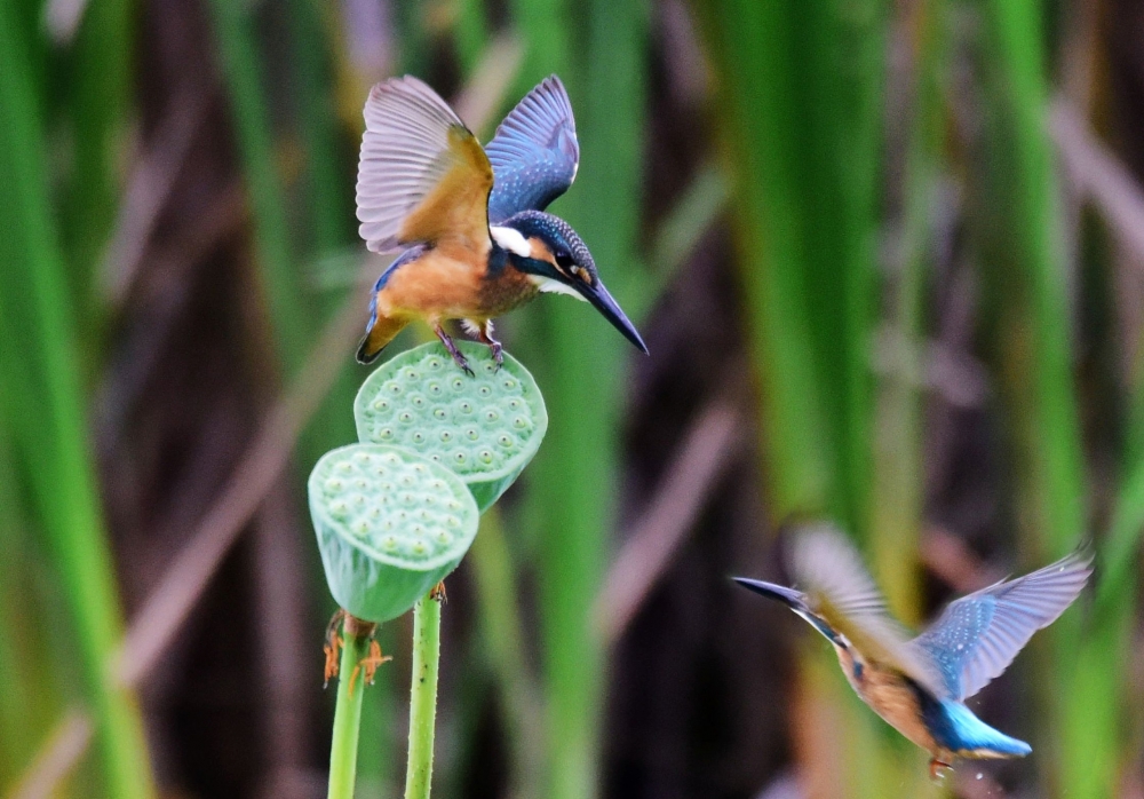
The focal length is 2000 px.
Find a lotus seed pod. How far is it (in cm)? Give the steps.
Location: (457, 414)
Edges: (363, 385), (539, 440)
Apparent size = sqrt((539 - 363)^2 + (440 - 385)^2) = 184 px
Physical size: about 7.4 cm
Distance = focal length * physical size / apparent size = 2000 * 7.4 / 184 = 80.4 cm
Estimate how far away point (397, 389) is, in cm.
80.5
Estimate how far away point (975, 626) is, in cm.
106.6
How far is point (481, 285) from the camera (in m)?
0.92
